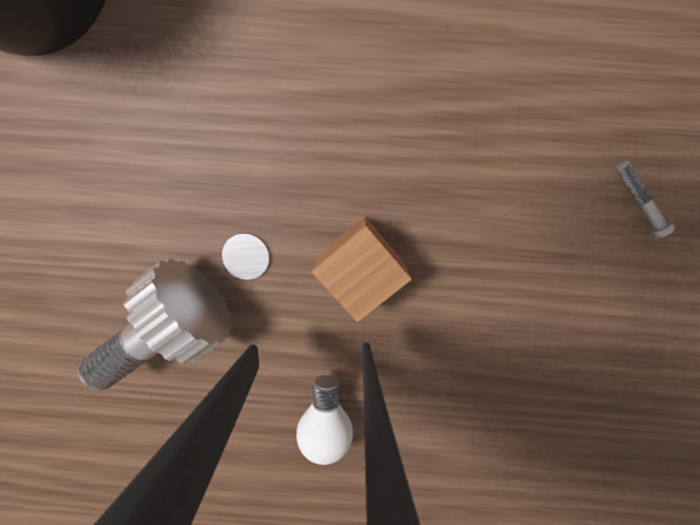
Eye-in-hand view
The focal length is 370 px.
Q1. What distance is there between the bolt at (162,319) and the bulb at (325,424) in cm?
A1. approximately 9.6 cm

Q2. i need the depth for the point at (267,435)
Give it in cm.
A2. approximately 22.5 cm

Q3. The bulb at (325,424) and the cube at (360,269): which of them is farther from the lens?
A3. the bulb

